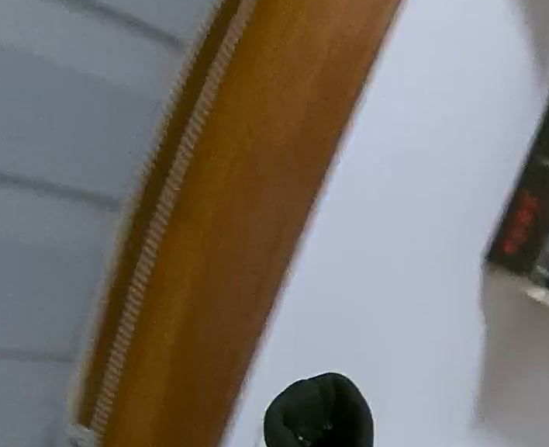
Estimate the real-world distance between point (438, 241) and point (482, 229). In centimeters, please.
8.4 centimeters
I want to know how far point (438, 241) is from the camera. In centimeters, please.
59.5 centimeters
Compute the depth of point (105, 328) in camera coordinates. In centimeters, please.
41.6 centimeters
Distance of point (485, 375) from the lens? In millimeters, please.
796 millimeters
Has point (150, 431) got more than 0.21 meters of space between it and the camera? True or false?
True
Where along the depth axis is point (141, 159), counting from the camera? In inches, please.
16.0 inches
